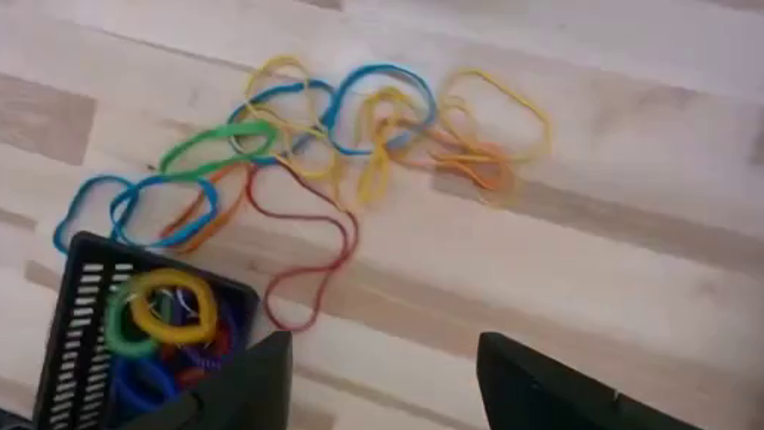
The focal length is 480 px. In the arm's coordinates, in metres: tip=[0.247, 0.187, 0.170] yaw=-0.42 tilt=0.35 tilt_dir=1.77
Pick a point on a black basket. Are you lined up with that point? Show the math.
Black basket: at (76, 396)
Spot straight below the gripper: (421, 277)
Offset right in the picture ≈ -0.210 m
Offset up in the picture ≈ -0.076 m
Picture right, in the arm's axes = (cos(yaw), sin(yaw)) = (cos(-0.42), sin(-0.42)) = (0.913, -0.408)
Picture up, in the arm's axes = (-sin(yaw), cos(yaw)) = (0.408, 0.913)
Move = offset right × picture right + offset up × picture up = -0.210 × (0.913, -0.408) + (-0.076) × (0.408, 0.913) = (-0.223, 0.016) m
New position = tip + move = (0.247, 0.187) + (-0.223, 0.016) = (0.024, 0.203) m
Length of the move = √((-0.223)² + 0.016²) = 0.224 m
Lined up (within 0.02 m)? 0.224 ≥ 0.02, so no
